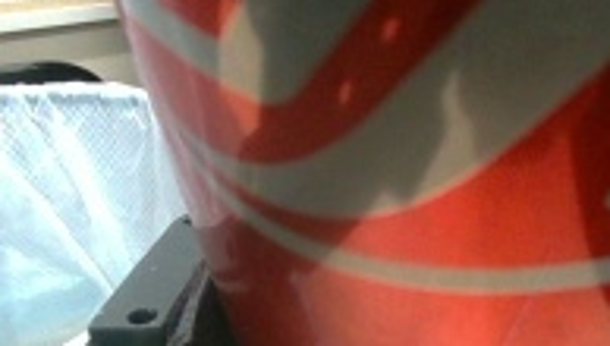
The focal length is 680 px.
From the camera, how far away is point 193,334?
0.08 meters

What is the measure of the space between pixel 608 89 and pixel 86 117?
34.8cm

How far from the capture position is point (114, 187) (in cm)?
36.7

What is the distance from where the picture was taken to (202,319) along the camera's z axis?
7.9 cm

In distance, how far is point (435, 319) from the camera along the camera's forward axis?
0.177 ft

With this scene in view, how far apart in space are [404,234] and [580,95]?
1.6 cm

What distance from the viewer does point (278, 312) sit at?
0.06m

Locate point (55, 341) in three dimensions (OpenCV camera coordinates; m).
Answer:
(-0.139, 0.095, 0.395)

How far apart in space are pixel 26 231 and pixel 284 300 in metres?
0.34

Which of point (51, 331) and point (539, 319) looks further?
point (51, 331)

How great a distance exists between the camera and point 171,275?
0.273 ft

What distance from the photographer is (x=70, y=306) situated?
0.39 m

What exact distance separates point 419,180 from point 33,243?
0.36 m

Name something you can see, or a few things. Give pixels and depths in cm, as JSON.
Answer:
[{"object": "can", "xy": [498, 190], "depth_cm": 4.4}]

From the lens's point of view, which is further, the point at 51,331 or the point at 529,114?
the point at 51,331

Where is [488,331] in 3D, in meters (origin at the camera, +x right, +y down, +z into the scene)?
(0.015, 0.013, 0.054)

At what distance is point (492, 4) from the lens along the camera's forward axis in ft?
0.12
